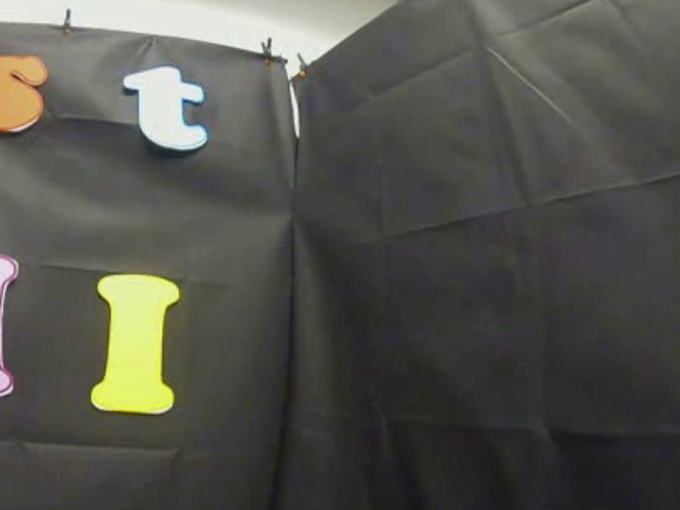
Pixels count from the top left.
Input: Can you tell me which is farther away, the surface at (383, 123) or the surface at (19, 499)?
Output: the surface at (383, 123)
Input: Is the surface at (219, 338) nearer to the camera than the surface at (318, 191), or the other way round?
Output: the surface at (219, 338)
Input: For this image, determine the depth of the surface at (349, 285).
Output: 113.1 centimeters
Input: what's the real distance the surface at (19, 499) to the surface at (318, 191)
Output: 100.8 centimeters
